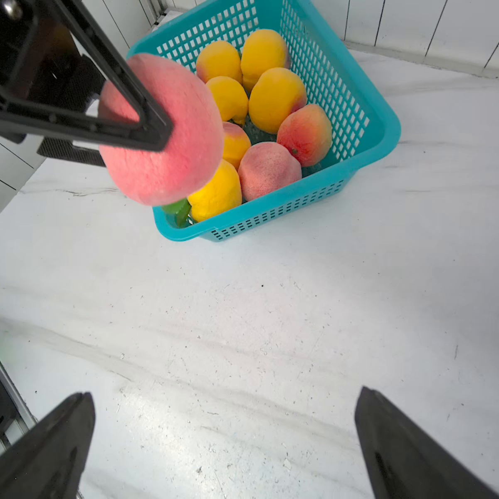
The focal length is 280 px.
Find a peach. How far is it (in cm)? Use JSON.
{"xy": [305, 129], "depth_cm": 33.3}
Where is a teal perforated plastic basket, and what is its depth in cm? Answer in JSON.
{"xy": [366, 129], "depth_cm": 29.7}
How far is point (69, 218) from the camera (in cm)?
49.6
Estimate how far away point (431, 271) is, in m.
0.309
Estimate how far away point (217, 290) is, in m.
0.372
